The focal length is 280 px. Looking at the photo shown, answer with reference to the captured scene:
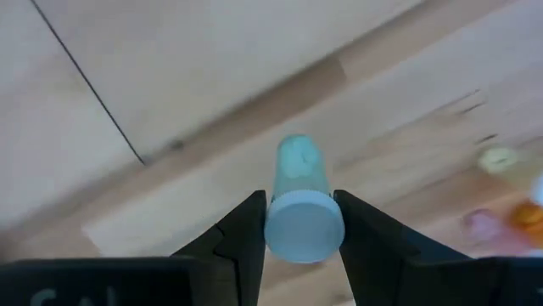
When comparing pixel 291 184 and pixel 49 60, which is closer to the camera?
pixel 291 184

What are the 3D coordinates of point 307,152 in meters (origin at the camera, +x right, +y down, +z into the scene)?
(0.016, -0.001, 0.128)

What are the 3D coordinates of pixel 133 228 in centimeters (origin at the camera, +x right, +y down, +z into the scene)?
(-12.8, 6.6, 25.0)

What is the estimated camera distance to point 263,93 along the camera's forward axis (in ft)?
0.630

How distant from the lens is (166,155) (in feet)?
0.746

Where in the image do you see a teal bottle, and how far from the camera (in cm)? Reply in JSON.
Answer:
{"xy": [301, 208], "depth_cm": 8.5}

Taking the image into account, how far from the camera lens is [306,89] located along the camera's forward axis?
0.203 metres

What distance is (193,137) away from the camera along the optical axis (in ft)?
0.724

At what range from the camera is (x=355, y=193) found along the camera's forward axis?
22.2 centimetres

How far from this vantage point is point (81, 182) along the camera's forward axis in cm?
24.1

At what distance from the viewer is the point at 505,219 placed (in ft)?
0.713

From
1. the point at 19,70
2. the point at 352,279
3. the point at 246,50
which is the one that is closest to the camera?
the point at 352,279

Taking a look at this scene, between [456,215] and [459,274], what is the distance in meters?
0.215

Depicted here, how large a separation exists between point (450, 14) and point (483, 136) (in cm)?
9.0

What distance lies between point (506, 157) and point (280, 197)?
20.6 cm

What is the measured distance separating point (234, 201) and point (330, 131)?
0.099 metres

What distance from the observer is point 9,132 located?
233 mm

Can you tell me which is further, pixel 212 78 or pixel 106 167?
pixel 106 167
